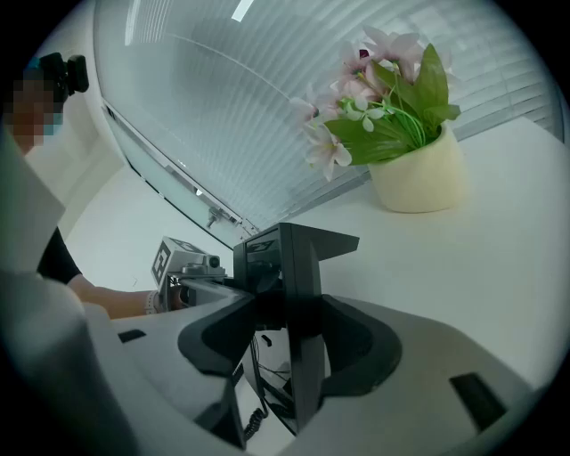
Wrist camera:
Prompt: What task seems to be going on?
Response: A gripper seems to be handling a black, angular object beside a white table.

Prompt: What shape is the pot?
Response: Rounded, like a cup

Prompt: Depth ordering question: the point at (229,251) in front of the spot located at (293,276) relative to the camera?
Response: nope

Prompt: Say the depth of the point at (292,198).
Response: 43.7 cm

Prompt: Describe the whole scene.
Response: A wide-angle view shows a gripper with dark fingertips around a black object. A cream pot of pink and white flowers with green leaves sits on a white surface in front of window blinds. On the left is part of a person, with a device on their head and their face blurred out.

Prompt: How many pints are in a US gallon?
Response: 8 pints

